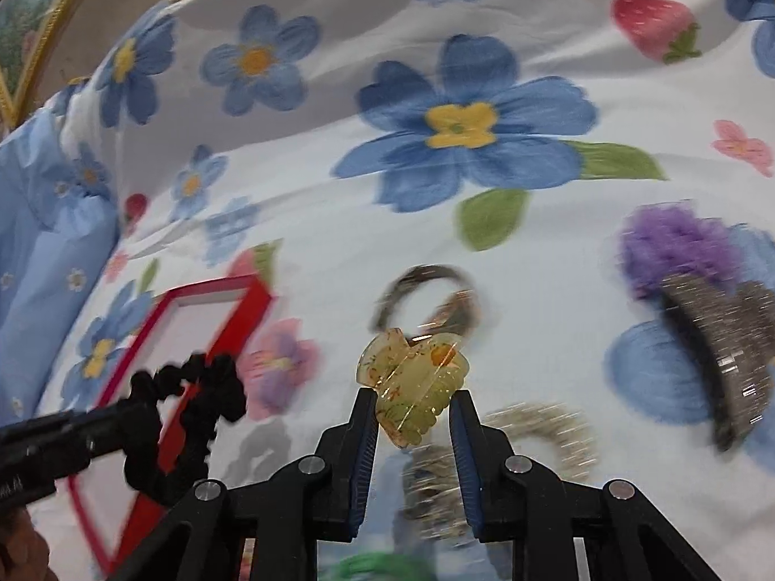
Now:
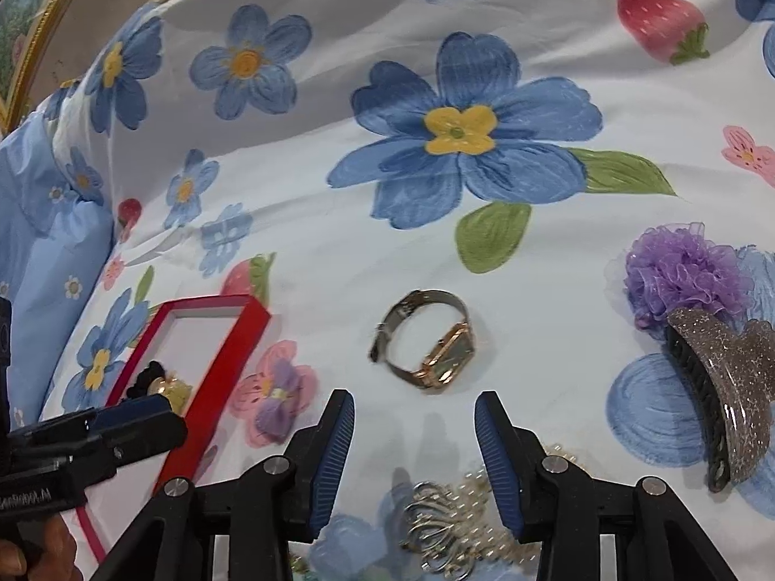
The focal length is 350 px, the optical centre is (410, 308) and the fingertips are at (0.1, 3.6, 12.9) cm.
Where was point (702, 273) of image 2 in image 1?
[693, 243]
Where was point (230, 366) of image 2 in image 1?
[232, 346]
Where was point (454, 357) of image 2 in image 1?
[456, 325]
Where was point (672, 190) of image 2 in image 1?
[664, 176]
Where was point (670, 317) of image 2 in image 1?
[663, 285]
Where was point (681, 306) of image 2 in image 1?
[673, 273]
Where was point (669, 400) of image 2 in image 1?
[667, 363]
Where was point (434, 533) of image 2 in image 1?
[435, 496]
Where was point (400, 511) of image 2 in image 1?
[400, 476]
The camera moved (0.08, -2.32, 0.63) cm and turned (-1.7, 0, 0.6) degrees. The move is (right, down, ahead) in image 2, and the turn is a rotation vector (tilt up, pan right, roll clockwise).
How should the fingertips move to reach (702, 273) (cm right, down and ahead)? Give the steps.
Match in image 1: (693, 243)
Lens distortion: too large to triangulate
Estimated depth ≈ 13.7 cm
Right of the camera ≈ 15.5 cm
Down from the camera ≈ -1.9 cm
Offset = (right, down, depth) - fingertips = (15.5, -1.9, 13.7) - (0.1, 3.6, 12.9) = (15.4, -5.5, 0.8) cm
Between the fingers? no
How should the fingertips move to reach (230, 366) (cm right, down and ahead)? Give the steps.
Match in image 1: (232, 346)
Lens distortion: too large to triangulate
Estimated depth ≈ 24.3 cm
Right of the camera ≈ -14.0 cm
Down from the camera ≈ 4.5 cm
Offset = (right, down, depth) - fingertips = (-14.0, 4.5, 24.3) - (0.1, 3.6, 12.9) = (-14.1, 0.9, 11.4) cm
Between the fingers? no
